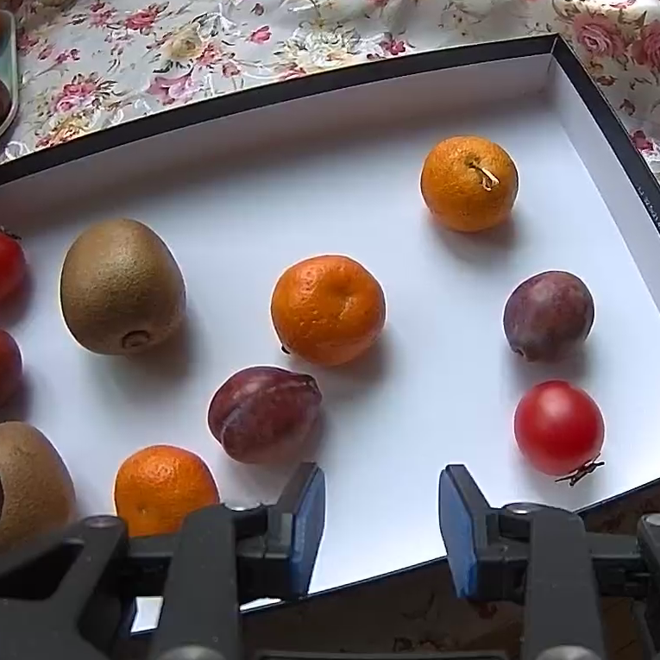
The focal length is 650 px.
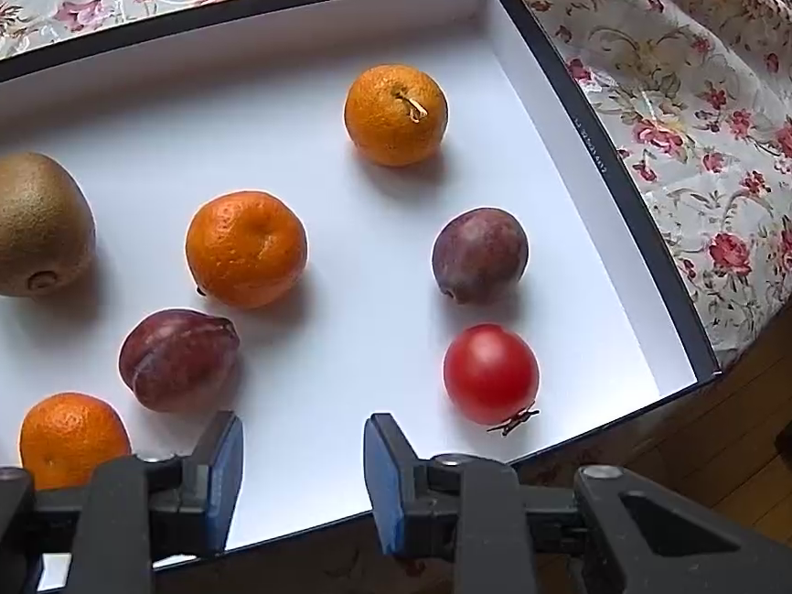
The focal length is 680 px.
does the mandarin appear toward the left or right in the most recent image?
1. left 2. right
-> 1
